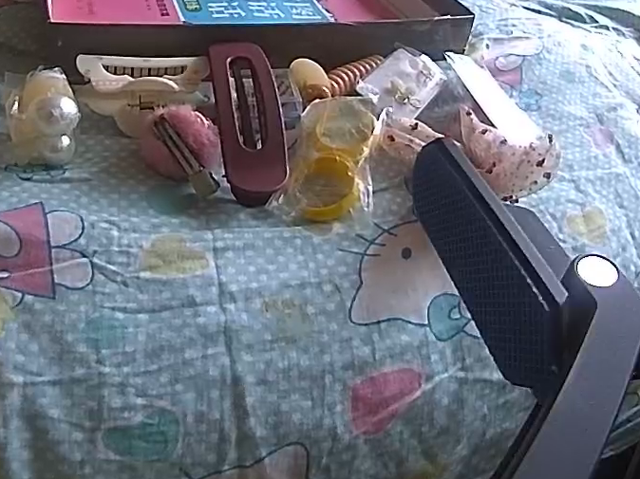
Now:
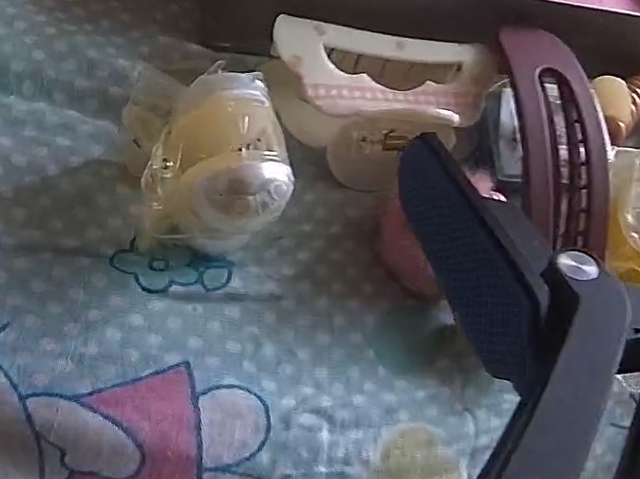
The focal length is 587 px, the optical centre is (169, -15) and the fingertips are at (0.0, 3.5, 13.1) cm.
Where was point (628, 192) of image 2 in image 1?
[321, 118]
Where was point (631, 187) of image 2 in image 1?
[324, 115]
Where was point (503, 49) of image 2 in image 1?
[210, 53]
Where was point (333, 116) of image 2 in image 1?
[109, 96]
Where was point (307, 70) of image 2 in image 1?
[92, 75]
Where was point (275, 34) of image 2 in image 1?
[77, 63]
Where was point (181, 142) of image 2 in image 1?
[23, 99]
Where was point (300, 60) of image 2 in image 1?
[89, 71]
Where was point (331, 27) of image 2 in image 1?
[108, 57]
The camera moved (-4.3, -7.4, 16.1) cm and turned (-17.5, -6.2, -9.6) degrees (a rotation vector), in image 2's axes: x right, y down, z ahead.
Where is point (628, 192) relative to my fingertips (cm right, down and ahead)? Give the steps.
Match in image 1: (321, 118)
Lens distortion: too large to triangulate
Depth ≈ 14.4 cm
Right of the camera ≈ 15.6 cm
Down from the camera ≈ 7.0 cm
Offset = (right, down, depth) - fingertips = (15.6, 7.0, 14.4) - (0.0, 3.5, 13.1) = (15.6, 3.5, 1.3) cm
Is that point where the fingertips would close? no
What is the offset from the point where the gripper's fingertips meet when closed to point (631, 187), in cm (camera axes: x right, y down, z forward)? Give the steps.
Match in image 1: (324, 115)
Lens distortion: too large to triangulate
Depth ≈ 14.4 cm
Right of the camera ≈ 15.8 cm
Down from the camera ≈ 6.9 cm
Offset = (right, down, depth) - fingertips = (15.8, 6.9, 14.4) - (0.0, 3.5, 13.1) = (15.8, 3.4, 1.3) cm
Is that point where the fingertips would close? no
